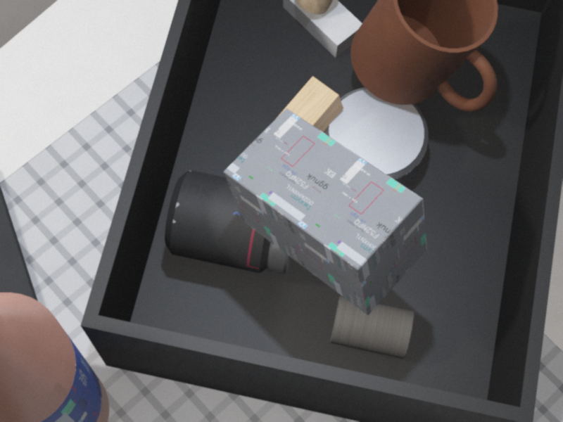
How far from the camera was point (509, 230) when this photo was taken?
0.811m

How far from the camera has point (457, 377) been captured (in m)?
0.766

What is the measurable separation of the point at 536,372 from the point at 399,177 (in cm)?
20.8

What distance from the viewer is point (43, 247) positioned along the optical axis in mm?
800

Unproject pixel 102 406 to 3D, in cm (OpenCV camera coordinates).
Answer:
(-13.0, 14.2, 72.0)

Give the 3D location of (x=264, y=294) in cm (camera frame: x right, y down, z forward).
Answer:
(-1.4, 6.6, 78.7)

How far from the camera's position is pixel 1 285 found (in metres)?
0.779

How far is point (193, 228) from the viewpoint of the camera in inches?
29.18

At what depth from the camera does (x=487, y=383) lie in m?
0.765

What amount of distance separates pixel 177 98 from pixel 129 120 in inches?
3.21

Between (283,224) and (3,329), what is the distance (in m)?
0.211

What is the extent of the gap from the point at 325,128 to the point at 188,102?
11.9cm

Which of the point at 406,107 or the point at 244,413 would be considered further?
the point at 406,107

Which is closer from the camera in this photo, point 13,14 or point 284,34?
point 284,34

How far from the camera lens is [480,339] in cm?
77.7

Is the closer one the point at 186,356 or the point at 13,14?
the point at 186,356

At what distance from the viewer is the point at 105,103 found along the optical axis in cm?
84.9
